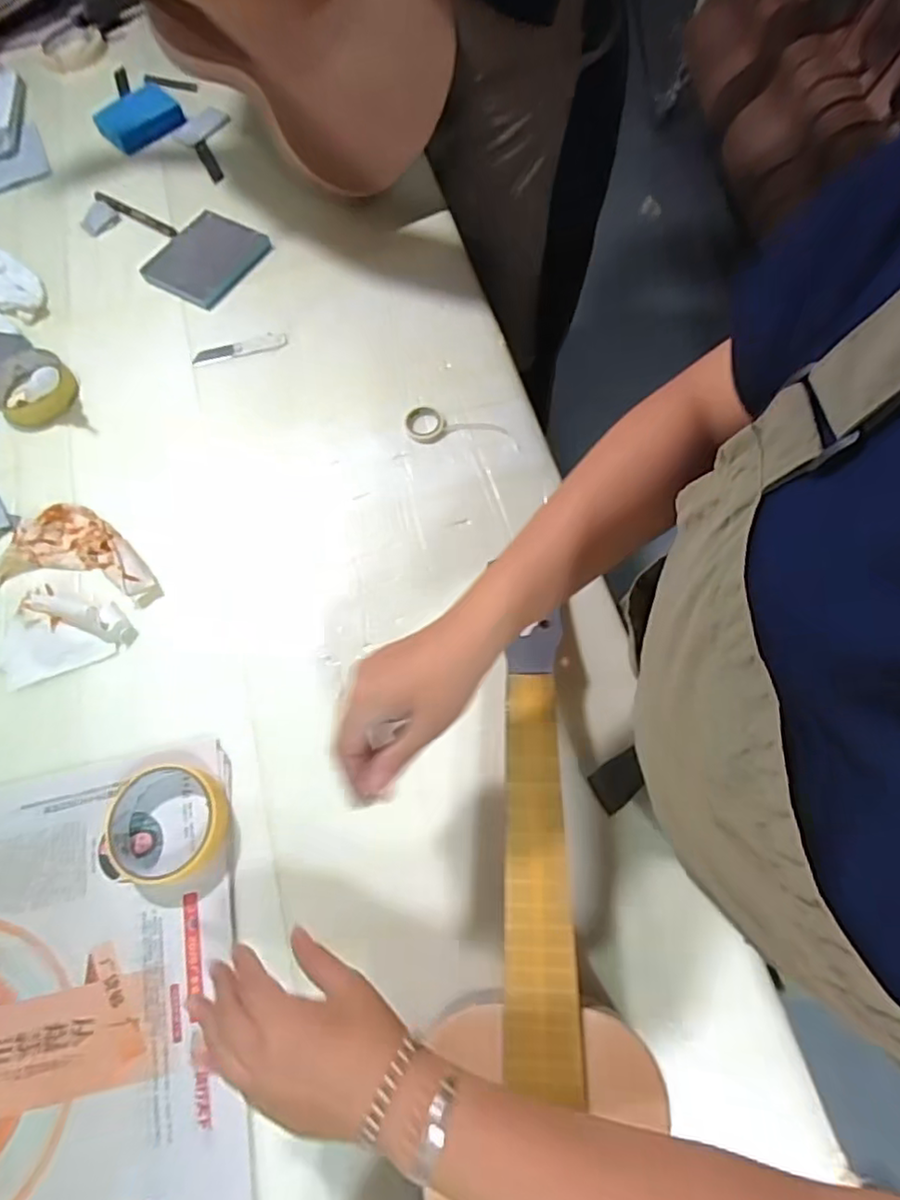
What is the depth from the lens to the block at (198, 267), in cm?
71.3
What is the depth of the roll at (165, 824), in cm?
46.7
